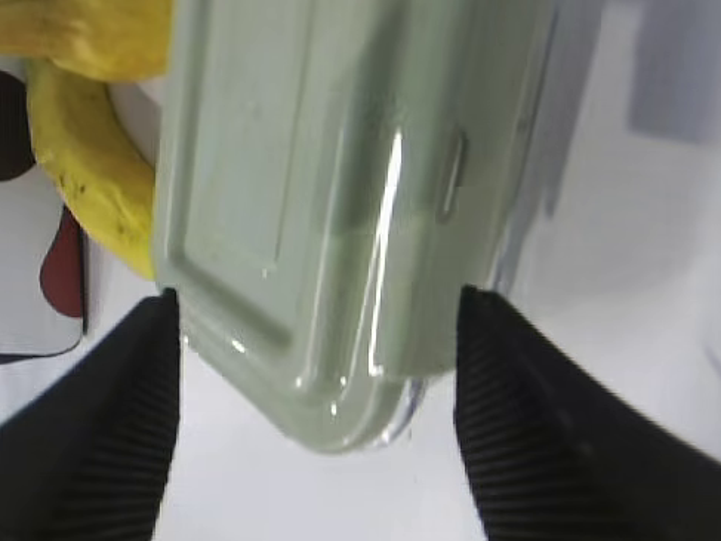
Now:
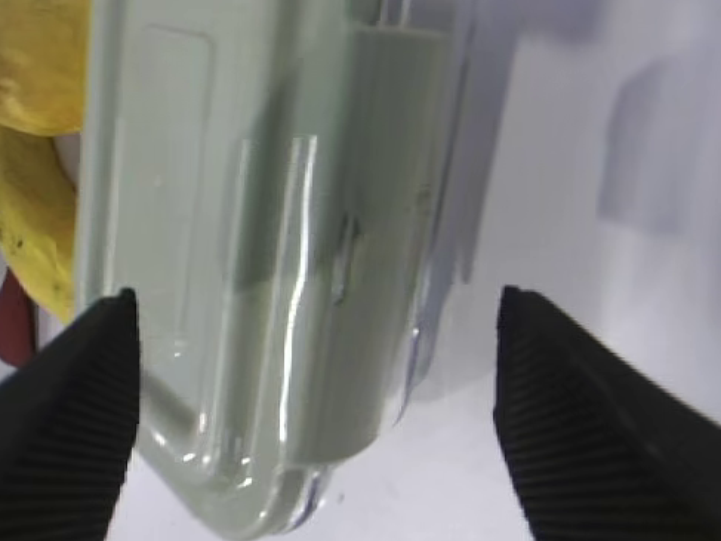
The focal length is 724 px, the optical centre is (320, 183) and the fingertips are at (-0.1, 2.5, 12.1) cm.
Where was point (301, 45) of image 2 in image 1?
out of view
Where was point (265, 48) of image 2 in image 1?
out of view
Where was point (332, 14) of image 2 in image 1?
out of view
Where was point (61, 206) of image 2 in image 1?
[122, 153]
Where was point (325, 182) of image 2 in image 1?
[436, 102]
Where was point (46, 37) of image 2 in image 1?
out of view
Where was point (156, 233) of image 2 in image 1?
[250, 162]
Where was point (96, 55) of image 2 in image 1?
out of view
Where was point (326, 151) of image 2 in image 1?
[439, 70]
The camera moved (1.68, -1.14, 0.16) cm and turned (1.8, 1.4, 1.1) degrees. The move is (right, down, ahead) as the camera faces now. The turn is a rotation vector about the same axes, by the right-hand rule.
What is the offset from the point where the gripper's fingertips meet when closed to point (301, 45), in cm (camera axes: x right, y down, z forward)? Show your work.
In image 1: out of view, so can't triangulate
Depth: about 12.8 cm
Right of the camera = (x - centre x) * depth / focal length = (301 - 320) * 12.8 / 724 = -0.3 cm
Down from the camera = (y - centre y) * depth / focal length = (45 - 183) * 12.8 / 724 = -2.4 cm
From the fingertips = (right, down, depth) - fingertips = (-0.3, -2.4, 12.8) - (-0.1, 2.5, 12.1) = (-0.2, -4.9, 0.7) cm
Between the fingers? no
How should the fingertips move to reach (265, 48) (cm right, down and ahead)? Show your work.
In image 1: out of view, so can't triangulate
Depth: about 13.2 cm
Right of the camera = (x - centre x) * depth / focal length = (265 - 320) * 13.2 / 724 = -1.0 cm
Down from the camera = (y - centre y) * depth / focal length = (48 - 183) * 13.2 / 724 = -2.5 cm
From the fingertips = (right, down, depth) - fingertips = (-1.0, -2.5, 13.2) - (-0.1, 2.5, 12.1) = (-0.9, -5.0, 1.1) cm
Between the fingers? no
